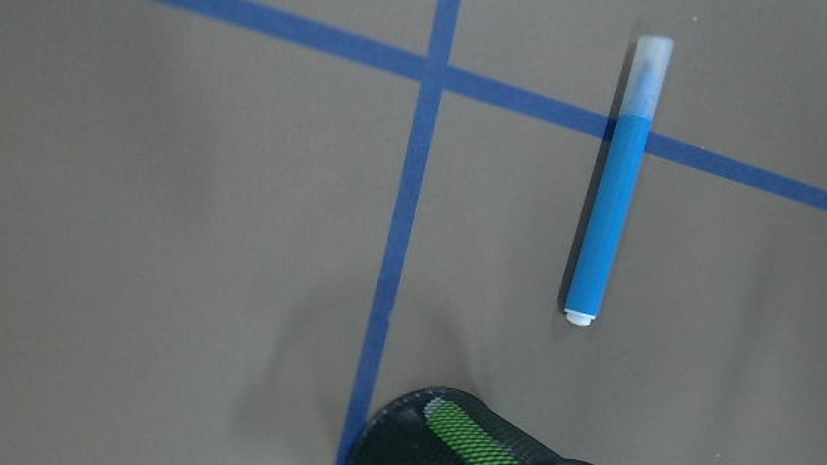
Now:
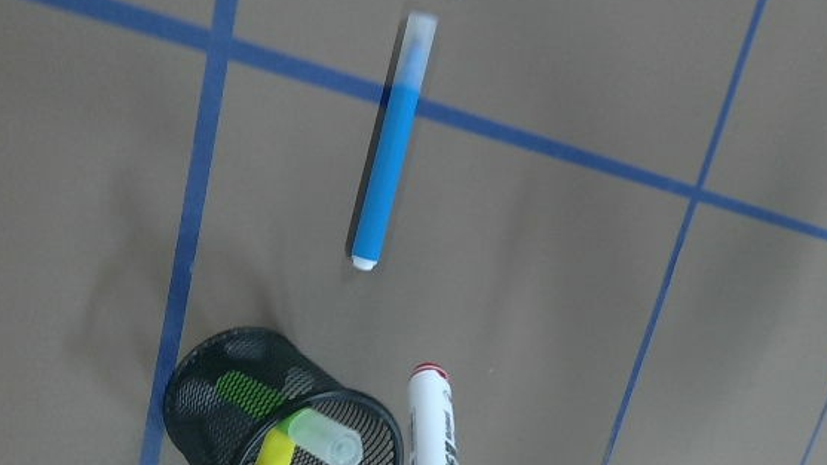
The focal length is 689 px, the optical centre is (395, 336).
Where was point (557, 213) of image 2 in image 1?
[802, 269]
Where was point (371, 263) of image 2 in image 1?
[588, 318]
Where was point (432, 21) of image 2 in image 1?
[667, 43]
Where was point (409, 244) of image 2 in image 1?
[627, 300]
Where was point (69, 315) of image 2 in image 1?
[258, 364]
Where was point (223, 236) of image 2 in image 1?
[424, 283]
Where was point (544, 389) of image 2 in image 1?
out of view
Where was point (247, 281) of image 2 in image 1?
[446, 335]
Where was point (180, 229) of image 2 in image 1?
[379, 273]
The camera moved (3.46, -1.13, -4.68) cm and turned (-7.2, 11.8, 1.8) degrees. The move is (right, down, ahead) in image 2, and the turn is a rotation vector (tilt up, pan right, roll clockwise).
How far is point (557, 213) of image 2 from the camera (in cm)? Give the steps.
Same point in image 1: (802, 269)
Lens distortion: small
Corrected for the turn = (802, 269) rotated by (7.2, -11.8, -1.8) degrees = (632, 180)
Disparity in x = 632 - 557 = 75 px
Pixels from centre = 632 - 395 = 237 px
Depth = (focal length * move right - pixels from centre * move ahead) / disparity = (689 * 3.46 - 237 * (-4.68)) / 75 = (2383.94 - (-1109.16)) / 75 = 3493.1 / 75 = 46.6 cm
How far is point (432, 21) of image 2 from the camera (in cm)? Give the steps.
Same point in image 1: (667, 43)
Lens distortion: small
Corrected for the turn = (667, 43) rotated by (7.2, -11.8, -1.8) degrees = (514, -51)
Disparity in x = 514 - 432 = 82 px
Pixels from centre = 514 - 395 = 119 px
Depth = (focal length * move right - pixels from centre * move ahead) / disparity = (689 * 3.46 - 119 * (-4.68)) / 82 = (2383.94 - (-556.92)) / 82 = 2940.86 / 82 = 35.9 cm
